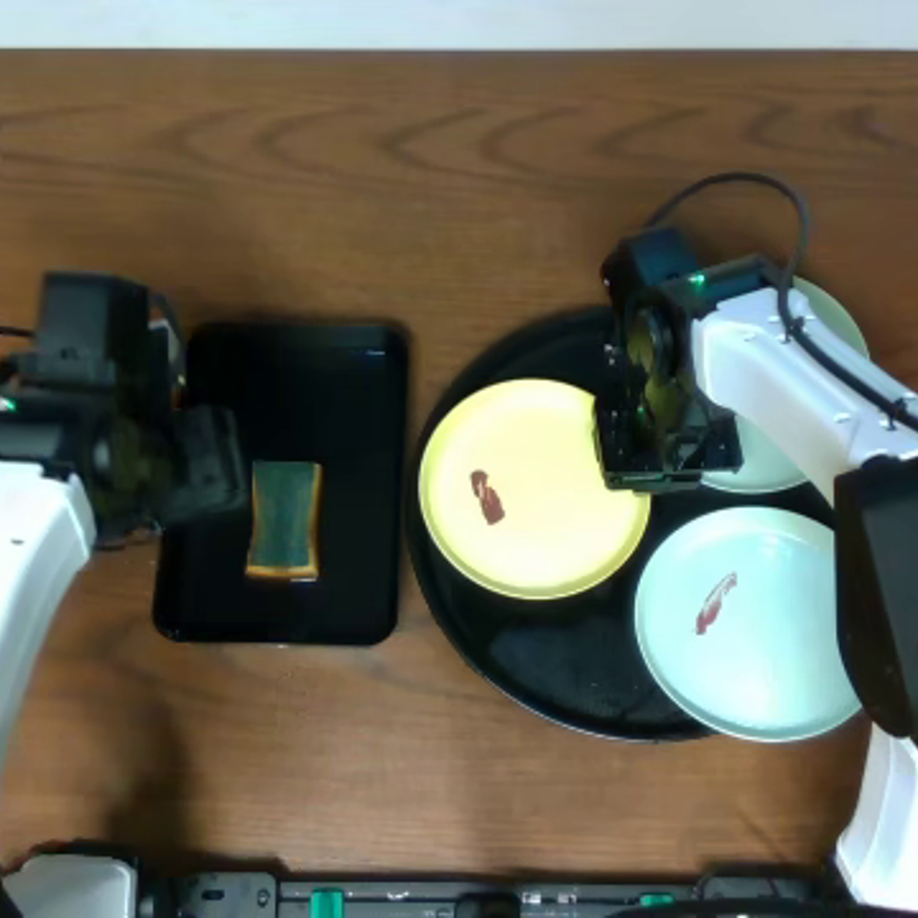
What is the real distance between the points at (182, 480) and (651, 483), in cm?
33.9
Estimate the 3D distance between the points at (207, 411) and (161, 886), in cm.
29.3
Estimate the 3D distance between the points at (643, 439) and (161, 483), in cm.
33.8
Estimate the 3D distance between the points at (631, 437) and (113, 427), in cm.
40.6
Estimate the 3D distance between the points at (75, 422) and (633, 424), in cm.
42.1
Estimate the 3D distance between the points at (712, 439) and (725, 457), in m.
0.016
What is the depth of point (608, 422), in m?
0.851
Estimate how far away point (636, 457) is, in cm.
83.8
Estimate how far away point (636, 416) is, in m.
0.818
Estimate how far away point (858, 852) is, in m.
0.664
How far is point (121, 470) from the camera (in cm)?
58.6
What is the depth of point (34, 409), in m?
0.555
